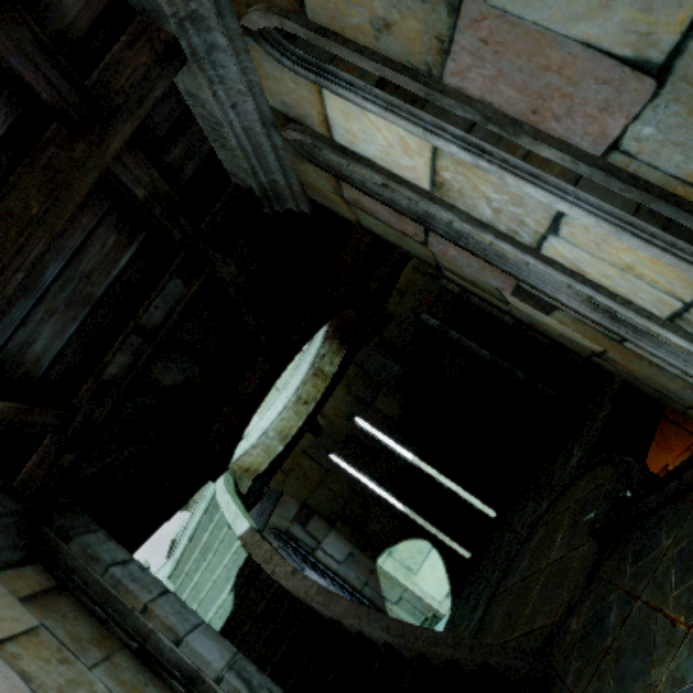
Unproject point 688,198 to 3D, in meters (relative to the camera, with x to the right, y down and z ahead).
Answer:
(1.13, -0.51, 2.10)

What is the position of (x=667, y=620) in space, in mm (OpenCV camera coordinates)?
(2254, 1929, 4683)

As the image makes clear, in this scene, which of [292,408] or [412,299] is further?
[412,299]

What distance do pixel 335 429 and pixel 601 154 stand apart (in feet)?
36.7

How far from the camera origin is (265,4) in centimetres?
246

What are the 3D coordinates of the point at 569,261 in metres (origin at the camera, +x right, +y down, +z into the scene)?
(1.07, -0.42, 3.02)

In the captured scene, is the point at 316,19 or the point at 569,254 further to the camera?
the point at 569,254

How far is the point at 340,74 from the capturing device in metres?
2.64

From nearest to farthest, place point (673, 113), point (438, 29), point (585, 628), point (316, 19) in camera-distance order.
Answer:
point (673, 113) < point (438, 29) < point (316, 19) < point (585, 628)

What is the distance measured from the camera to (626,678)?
15.5ft

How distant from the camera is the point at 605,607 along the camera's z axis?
5749mm

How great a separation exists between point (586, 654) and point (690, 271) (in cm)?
431

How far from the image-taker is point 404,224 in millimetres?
3861

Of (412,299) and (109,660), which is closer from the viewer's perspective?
(109,660)

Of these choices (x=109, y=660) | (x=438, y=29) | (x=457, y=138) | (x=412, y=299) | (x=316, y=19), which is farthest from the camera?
(x=412, y=299)

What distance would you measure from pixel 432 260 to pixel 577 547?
15.4 ft

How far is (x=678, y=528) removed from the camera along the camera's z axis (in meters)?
5.37

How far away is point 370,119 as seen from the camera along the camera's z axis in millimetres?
2857

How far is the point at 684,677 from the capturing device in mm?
4112

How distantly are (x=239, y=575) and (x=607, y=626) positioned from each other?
4.73 metres

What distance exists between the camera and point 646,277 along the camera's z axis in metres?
2.73

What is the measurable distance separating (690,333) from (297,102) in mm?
2240

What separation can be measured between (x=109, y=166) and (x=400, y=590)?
10971 millimetres
